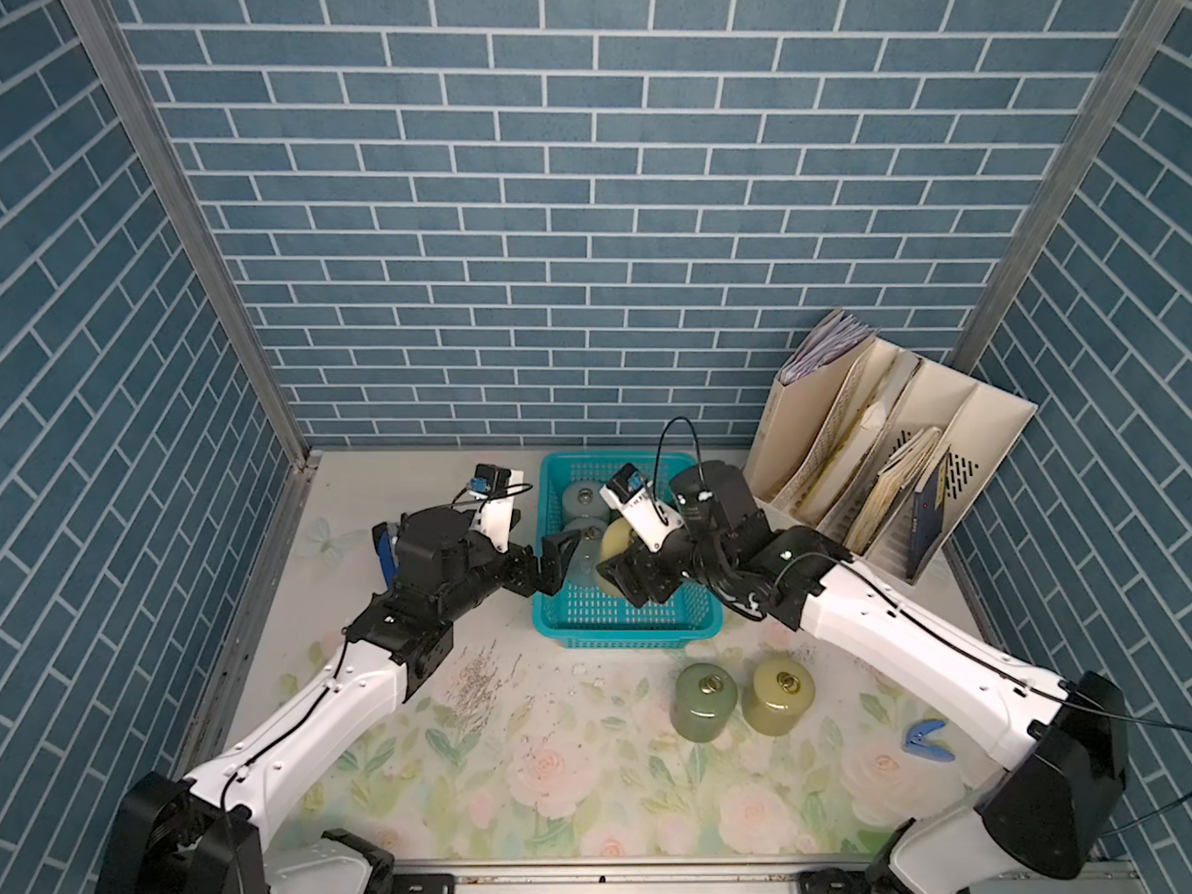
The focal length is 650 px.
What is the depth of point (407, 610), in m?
0.63
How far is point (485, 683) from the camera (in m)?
0.94
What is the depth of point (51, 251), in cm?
68.4
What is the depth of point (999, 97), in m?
0.81
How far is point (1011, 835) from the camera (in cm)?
46.6
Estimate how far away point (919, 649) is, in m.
0.49
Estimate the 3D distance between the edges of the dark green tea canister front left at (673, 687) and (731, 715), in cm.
8.3
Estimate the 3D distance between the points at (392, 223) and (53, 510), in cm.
56.1
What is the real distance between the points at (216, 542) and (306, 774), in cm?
65.1
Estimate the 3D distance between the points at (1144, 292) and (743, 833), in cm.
81.7
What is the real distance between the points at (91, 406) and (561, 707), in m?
0.69
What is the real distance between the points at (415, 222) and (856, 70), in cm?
60.4
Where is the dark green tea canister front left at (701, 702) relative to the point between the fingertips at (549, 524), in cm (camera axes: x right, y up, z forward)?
19.5, -23.3, 4.3
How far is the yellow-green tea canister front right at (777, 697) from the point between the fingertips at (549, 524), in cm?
37.3
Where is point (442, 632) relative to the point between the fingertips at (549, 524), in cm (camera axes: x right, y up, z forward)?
-9.4, -9.8, -17.9
